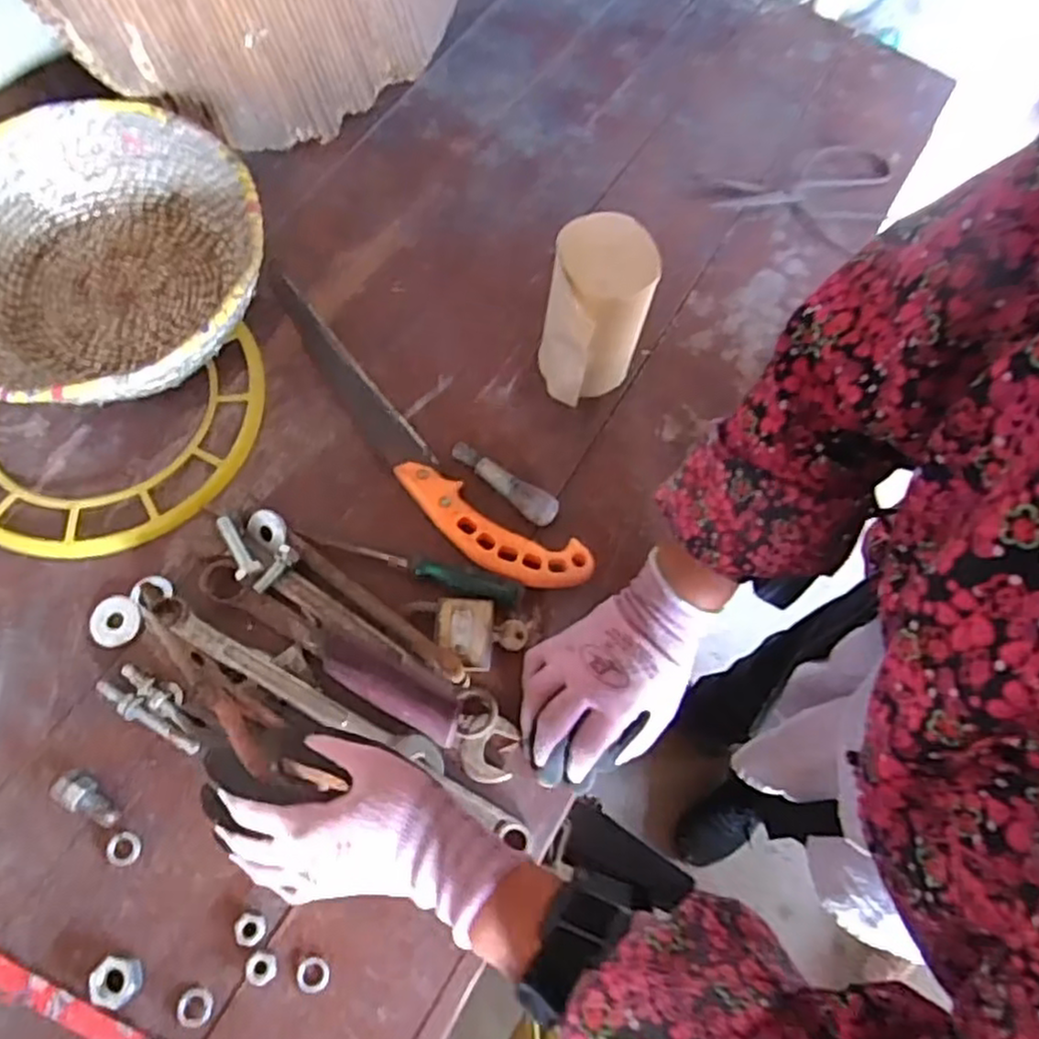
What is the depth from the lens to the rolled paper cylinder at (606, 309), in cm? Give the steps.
Edges: (606, 211), (574, 407)
Actual size parallel to the image plane ≈ 15.2 cm
Apparent size = √((606 - 574)² + (407 - 211)²) = 199 px
Focal length ≈ 720 px
Distance = focal length · actual size / apparent size = 720 · 15.2 / 199 = 55.0 cm
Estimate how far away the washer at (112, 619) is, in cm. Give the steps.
Edges: (115, 595), (115, 648)
Actual size parallel to the image plane ≈ 3.8 cm
Apparent size = 648 - 595 = 53 px
Distance = focal length · actual size / apparent size = 720 · 3.8 / 53 = 51.6 cm
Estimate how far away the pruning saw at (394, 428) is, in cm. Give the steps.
Edges: (271, 289), (590, 578)
Actual size parallel to the image plane ≈ 33.9 cm
Apparent size = √((590 - 271)² + (578 - 289)²) = 430 px
Distance = focal length · actual size / apparent size = 720 · 33.9 / 430 = 56.8 cm
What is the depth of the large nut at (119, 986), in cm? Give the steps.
Edges: (87, 983), (143, 982)
Actual size parallel to the image plane ≈ 3.2 cm
Apparent size = √((143 - 87)² + (983 - 982)²) = 56 px
Distance = focal length · actual size / apparent size = 720 · 3.2 / 56 = 41.1 cm
